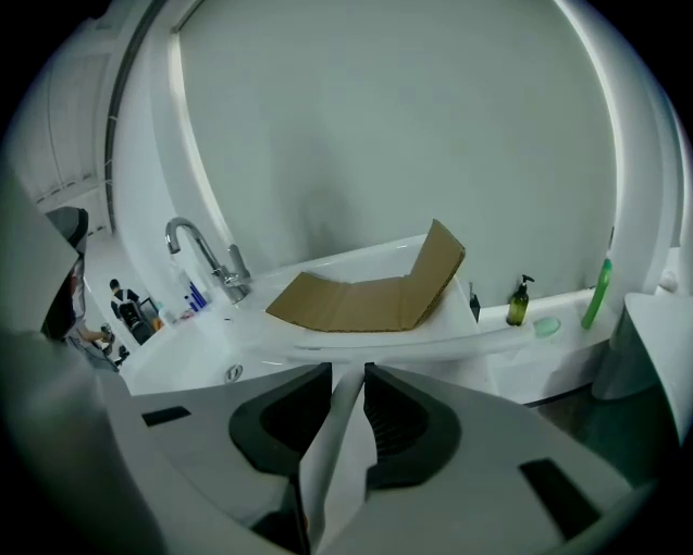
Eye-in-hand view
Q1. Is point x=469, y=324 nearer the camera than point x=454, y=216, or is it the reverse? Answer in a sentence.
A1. I'd say point x=469, y=324.

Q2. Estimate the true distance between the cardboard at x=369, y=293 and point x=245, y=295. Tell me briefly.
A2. 36.0 cm or so.

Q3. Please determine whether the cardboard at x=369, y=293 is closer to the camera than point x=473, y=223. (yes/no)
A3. Yes.

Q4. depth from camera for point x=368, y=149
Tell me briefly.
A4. Roughly 35.5 cm.

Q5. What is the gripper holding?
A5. a white handle-like bar

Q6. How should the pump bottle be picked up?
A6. Upright, by its body, without pressing the pump

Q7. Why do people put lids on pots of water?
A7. A lid traps heat, so the water boils faster.

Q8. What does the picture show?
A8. A gripper holds a white bar in front of a white counter with a chrome faucet, a folded piece of brown cardboard and a pump bottle.

